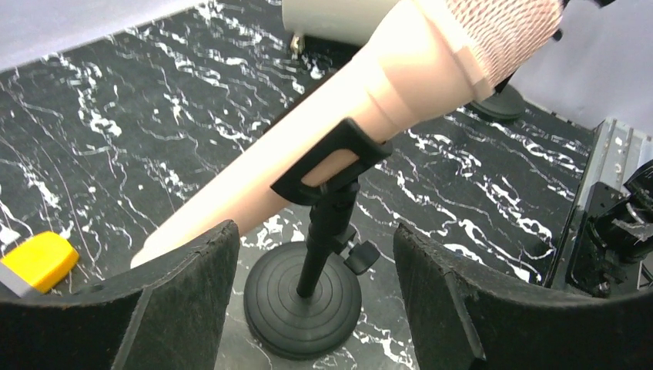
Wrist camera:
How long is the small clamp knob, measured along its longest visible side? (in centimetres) roughly 2.1 centimetres
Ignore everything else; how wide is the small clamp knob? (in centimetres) roughly 1.5 centimetres
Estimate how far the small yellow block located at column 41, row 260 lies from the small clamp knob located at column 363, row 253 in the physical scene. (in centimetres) roughly 28.3 centimetres
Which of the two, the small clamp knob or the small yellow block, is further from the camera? the small yellow block
